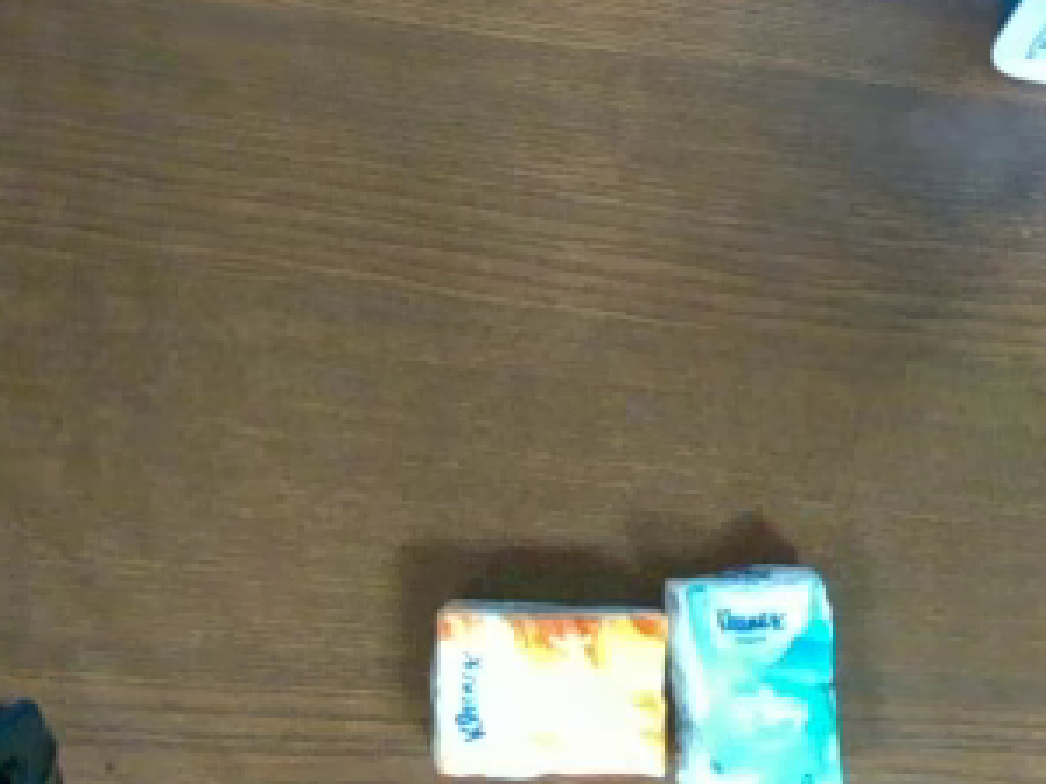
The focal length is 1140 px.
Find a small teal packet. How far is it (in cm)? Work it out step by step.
Position in the image: (753, 621)
Opposite edges: (675, 693), (832, 683)
Size in the image = √((832 − 675)² + (693 − 683)²) = 157 px
Real size ≈ 5.1 cm
Depth = focal length × real size / size in the image = 1140 × 5.1 / 157 = 37.0 cm
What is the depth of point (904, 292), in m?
0.432
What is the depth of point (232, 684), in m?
0.381
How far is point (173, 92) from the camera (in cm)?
42.1
